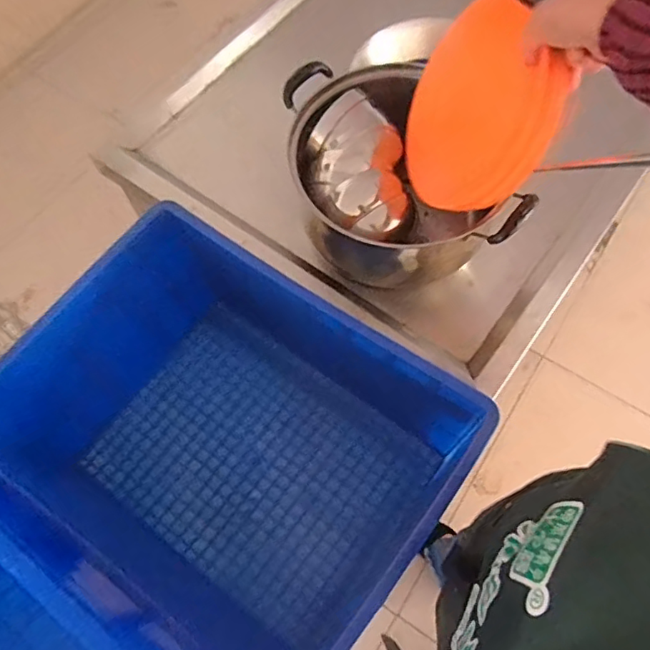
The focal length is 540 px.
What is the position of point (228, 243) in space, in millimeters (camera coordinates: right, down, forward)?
(-130, -108, 745)

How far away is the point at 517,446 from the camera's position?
4.715ft

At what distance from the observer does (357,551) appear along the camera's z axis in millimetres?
833

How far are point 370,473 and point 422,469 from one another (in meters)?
0.091

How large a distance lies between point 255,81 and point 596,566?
93.4cm

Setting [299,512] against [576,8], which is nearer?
[576,8]

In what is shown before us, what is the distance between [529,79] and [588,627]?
0.496 meters

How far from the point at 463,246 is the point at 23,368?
2.200 feet

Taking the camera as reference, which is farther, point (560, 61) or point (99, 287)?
point (99, 287)

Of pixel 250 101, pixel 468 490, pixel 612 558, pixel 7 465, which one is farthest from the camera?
pixel 468 490

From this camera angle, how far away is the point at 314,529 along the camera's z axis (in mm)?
872

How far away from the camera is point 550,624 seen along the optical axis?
9.94 inches

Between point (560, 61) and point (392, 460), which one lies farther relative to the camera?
point (392, 460)

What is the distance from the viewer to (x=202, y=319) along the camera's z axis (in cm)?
96.9

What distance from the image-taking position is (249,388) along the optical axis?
96.9 cm

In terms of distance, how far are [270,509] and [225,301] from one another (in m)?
0.368

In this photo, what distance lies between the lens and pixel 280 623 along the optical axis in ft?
2.579

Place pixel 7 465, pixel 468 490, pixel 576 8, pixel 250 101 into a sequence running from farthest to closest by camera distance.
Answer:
pixel 468 490 → pixel 250 101 → pixel 7 465 → pixel 576 8

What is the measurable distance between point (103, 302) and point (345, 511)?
1.703 feet

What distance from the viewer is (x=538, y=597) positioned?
0.267 metres

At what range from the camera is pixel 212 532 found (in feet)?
2.879

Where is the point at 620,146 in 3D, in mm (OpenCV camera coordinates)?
(440, -264, 822)

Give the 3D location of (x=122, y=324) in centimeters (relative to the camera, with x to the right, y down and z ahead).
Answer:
(-34.0, 0.1, 91.9)
